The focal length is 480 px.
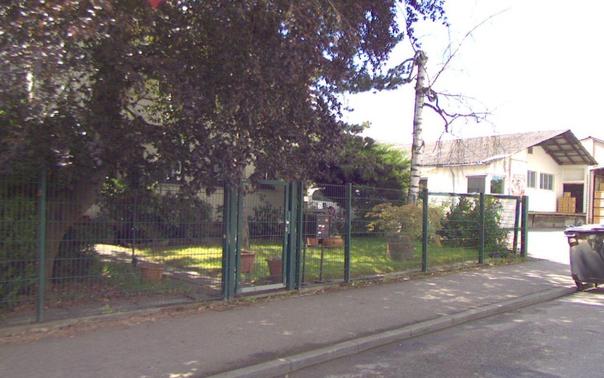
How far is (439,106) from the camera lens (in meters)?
13.9

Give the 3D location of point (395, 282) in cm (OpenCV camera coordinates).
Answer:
(167, 163, 879)

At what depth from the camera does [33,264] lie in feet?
18.8

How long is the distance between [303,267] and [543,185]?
34.3 m

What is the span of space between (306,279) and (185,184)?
2759 millimetres

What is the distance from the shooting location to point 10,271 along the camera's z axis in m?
5.48

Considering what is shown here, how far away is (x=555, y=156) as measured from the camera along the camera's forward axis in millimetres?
40061

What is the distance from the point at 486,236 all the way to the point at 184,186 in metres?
10.5

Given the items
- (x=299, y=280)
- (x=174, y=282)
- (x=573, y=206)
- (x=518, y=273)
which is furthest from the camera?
(x=573, y=206)

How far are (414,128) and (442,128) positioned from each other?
86 cm

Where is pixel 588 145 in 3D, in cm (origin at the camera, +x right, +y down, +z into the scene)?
(2467, -362, 4382)

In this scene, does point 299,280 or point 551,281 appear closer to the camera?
point 299,280

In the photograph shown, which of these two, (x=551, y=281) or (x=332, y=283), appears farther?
(x=551, y=281)

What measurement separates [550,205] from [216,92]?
131 feet

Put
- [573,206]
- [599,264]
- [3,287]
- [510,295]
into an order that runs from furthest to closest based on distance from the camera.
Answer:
1. [573,206]
2. [599,264]
3. [510,295]
4. [3,287]

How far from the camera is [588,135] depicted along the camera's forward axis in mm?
43914

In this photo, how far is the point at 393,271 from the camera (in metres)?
9.79

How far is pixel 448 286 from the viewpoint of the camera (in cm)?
868

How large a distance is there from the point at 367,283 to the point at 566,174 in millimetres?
38395

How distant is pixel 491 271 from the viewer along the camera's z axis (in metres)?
10.8

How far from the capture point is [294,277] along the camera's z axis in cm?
758

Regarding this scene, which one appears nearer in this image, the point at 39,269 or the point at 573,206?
the point at 39,269

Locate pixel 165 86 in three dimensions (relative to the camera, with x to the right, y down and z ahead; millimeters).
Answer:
(-1389, -1001, 4827)
